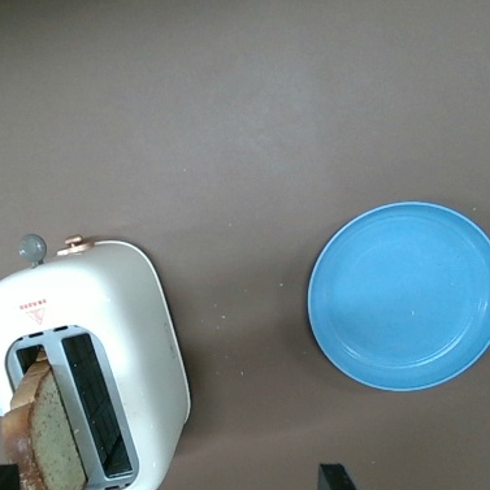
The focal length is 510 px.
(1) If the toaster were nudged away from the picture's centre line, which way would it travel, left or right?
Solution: left
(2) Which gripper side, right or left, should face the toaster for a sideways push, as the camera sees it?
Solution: left
